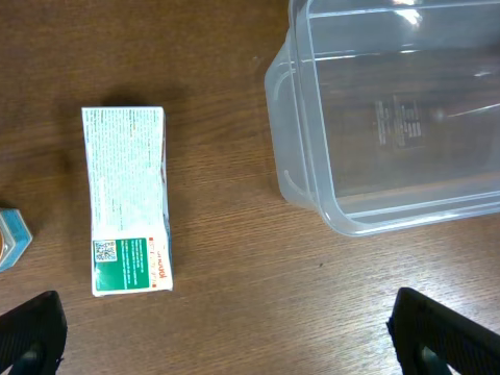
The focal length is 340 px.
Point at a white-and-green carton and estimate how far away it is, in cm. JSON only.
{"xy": [124, 130], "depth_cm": 21.4}
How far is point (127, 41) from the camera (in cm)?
24.6
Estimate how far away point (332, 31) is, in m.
0.236
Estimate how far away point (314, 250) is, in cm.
26.7
